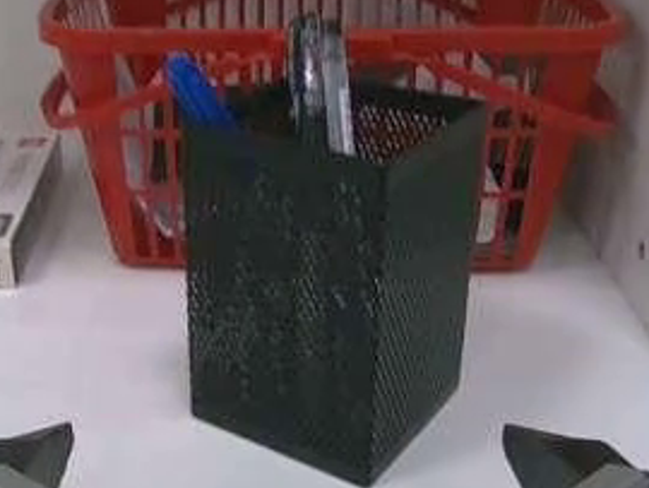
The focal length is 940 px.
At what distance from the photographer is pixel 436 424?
320 millimetres

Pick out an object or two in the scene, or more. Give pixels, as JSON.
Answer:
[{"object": "red mesh basket", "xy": [390, 42]}, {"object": "black mesh pen holder", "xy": [332, 275]}]

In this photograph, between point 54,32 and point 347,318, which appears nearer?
point 347,318

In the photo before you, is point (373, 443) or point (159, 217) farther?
point (159, 217)

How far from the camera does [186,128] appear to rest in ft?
0.894

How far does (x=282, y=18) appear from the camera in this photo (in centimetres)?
50.9

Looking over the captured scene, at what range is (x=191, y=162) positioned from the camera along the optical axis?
27.6cm

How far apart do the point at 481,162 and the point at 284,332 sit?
8.4 centimetres

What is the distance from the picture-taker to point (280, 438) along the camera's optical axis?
30.0 cm

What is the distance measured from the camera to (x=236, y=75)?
350mm

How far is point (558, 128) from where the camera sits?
38.0cm

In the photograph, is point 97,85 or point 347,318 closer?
point 347,318

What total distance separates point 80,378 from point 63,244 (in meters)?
0.115

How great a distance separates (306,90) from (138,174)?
0.104m

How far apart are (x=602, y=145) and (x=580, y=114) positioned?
0.190 ft

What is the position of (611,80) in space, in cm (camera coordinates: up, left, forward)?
(7.2, -12.5, 42.2)

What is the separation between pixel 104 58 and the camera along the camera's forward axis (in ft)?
1.168

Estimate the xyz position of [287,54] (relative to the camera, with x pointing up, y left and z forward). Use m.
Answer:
(0.065, 0.013, 0.319)
